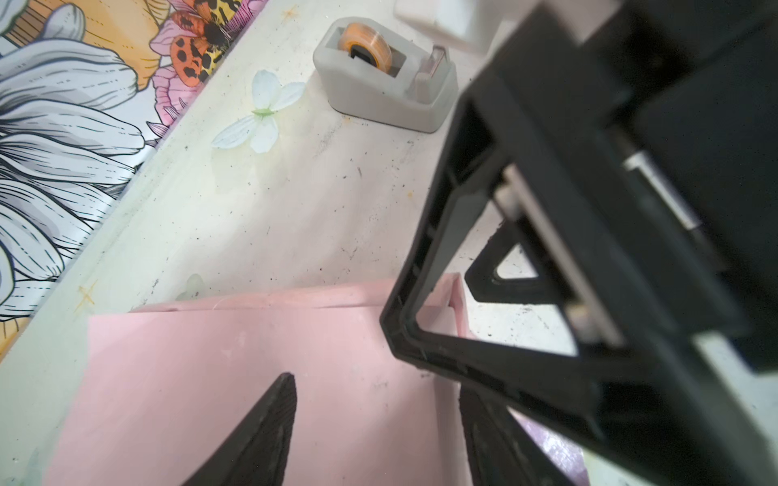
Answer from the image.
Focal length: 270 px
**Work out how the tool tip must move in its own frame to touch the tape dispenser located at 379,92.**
0.3 centimetres to the right, 8.4 centimetres up, 18.5 centimetres forward

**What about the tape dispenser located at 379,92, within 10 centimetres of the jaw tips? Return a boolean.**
False

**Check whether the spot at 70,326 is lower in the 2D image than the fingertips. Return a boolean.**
False

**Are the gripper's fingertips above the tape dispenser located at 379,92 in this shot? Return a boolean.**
False

